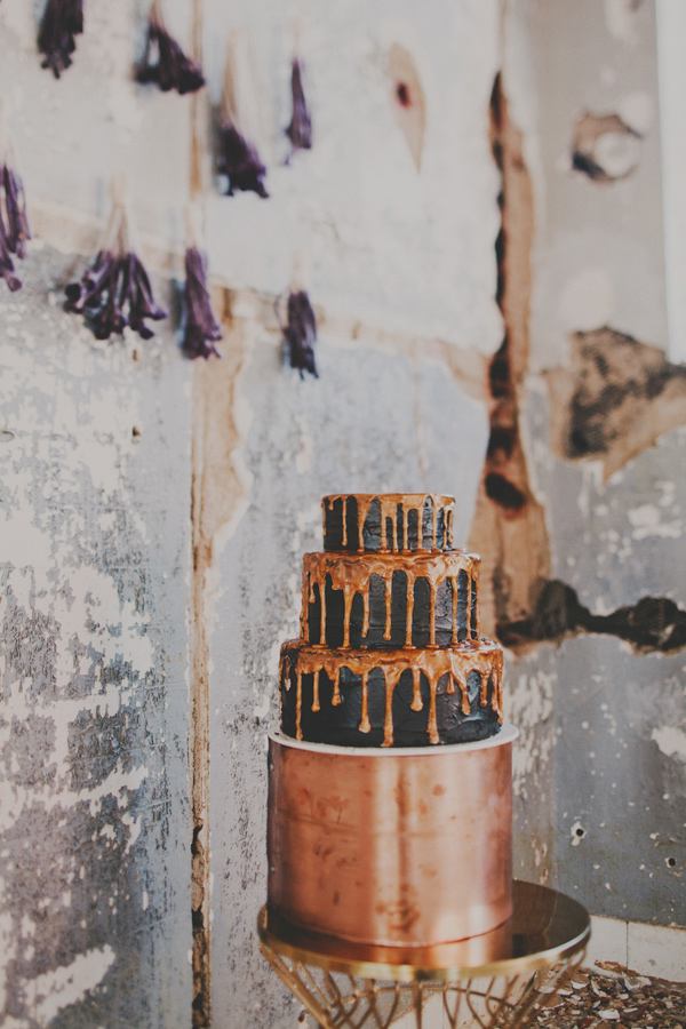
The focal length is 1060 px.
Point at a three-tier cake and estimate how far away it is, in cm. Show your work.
Position in the image: (391, 738)
Edges: (391, 494), (391, 943)
Apparent span = 943 − 494 = 449 px
Actual span ≈ 53.4 cm
Depth = focal length × actual span / apparent span = 1060 × 53.4 / 449 = 126.1 cm
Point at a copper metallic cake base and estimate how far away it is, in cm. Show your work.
Position in the image: (391, 838)
Edges: (268, 834), (510, 843)
Apparent span = √((510 − 268)² + (843 − 834)²) = 242 px
Actual span ≈ 27.9 cm
Depth = focal length × actual span / apparent span = 1060 × 27.9 / 242 = 122.2 cm
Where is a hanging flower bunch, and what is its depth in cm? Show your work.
Position in the image: (116, 280)
Edges: (108, 338), (120, 176)
Apparent span = √((120 − 108)² + (338 − 176)²) = 162 px
Actual span ≈ 22.2 cm
Depth = focal length × actual span / apparent span = 1060 × 22.2 / 162 = 145.3 cm
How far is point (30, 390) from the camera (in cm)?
136.8
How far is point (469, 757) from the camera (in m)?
1.236
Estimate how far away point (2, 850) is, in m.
1.290
